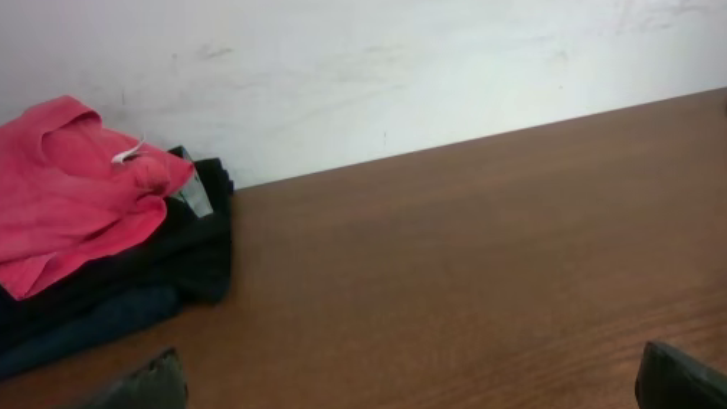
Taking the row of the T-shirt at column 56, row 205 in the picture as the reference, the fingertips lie below it.
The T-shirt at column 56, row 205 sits 39.3 centimetres from the gripper's fingertips.
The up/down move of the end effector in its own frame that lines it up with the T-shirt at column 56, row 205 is 9.0 centimetres down.
